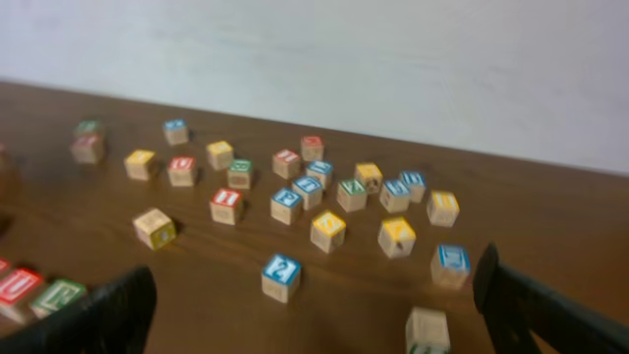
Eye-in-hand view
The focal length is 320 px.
Distance from the fingertips to the yellow block at pixel (398,229): 29.8 centimeters.
I need to move sideways to line up with the yellow-faced cube at pixel (442,205), and the move is 17.0 centimeters right.
